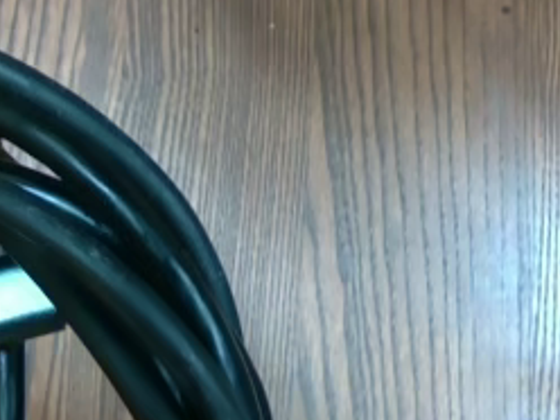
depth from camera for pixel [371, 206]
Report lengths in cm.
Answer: About 36.2 centimetres.
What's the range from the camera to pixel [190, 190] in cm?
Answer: Approximately 34.7 centimetres.
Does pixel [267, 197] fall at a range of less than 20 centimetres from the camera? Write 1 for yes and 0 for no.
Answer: 0
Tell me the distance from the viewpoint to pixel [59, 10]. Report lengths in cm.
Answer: 34.3 centimetres or so.
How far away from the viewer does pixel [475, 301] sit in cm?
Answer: I'd estimate 36.7 centimetres.
